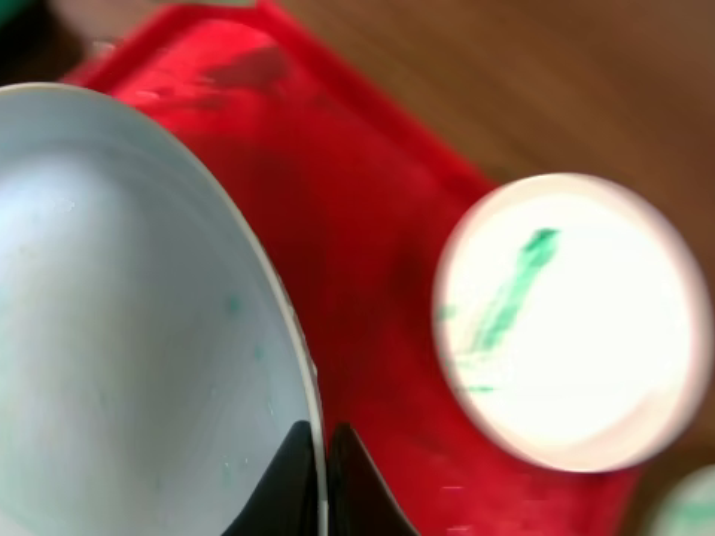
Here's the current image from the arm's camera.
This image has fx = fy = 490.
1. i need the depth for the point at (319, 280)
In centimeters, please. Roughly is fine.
30 cm
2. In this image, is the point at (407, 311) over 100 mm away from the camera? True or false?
True
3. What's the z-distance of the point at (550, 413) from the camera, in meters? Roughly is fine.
0.32 m
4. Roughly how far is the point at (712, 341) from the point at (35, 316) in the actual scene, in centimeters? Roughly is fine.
46 cm
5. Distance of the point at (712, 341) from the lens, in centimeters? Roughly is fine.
40 cm
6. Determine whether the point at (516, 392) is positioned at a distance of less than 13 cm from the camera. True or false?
False
